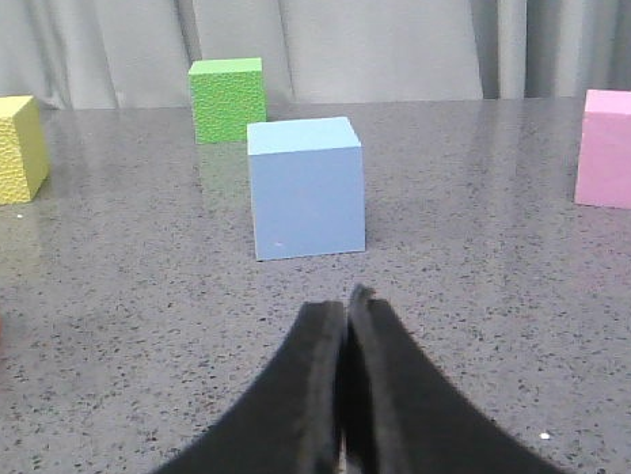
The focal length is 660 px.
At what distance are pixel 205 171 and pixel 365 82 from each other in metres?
0.250

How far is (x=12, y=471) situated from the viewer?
0.764ft

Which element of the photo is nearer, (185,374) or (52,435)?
(52,435)

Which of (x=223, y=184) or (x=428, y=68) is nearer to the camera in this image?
(x=223, y=184)

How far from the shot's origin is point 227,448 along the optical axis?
0.235 ft

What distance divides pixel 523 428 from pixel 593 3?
1.818 ft

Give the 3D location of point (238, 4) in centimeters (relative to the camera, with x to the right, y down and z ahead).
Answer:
(-7.6, -22.8, 64.7)

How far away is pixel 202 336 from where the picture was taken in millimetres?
300

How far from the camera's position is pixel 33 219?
0.440 meters

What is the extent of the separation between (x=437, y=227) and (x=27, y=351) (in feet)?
0.731

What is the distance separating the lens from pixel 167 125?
63.6 cm

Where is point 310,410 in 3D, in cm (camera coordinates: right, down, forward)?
(-0.1, 2.0, 8.0)

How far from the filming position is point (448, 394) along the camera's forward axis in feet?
0.276

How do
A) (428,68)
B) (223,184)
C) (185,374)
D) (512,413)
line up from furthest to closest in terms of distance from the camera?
(428,68)
(223,184)
(185,374)
(512,413)

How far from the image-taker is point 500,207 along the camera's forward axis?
412 mm

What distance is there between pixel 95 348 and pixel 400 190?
0.755 feet

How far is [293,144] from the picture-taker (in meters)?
0.350

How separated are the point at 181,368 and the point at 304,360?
0.194 metres

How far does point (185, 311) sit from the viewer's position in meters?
0.321

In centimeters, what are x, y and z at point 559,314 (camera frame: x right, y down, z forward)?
(10.9, 3.4, 29.7)

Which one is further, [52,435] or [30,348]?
[30,348]

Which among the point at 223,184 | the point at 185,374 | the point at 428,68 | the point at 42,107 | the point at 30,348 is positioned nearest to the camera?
the point at 185,374

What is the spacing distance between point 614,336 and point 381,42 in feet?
1.508
